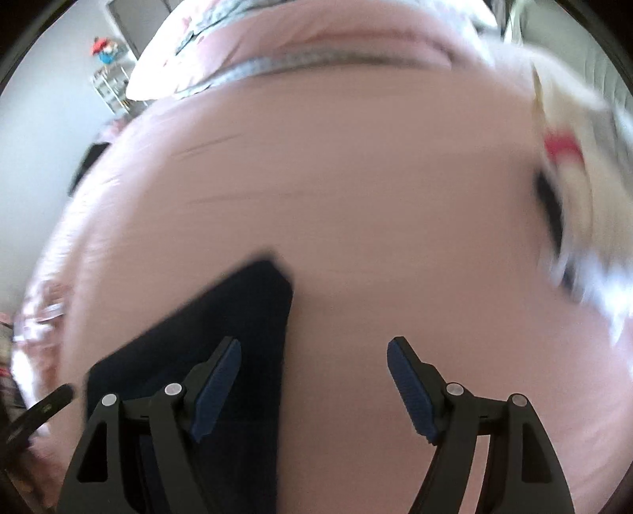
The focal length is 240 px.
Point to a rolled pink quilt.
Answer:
(317,44)

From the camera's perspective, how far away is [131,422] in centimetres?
5.5
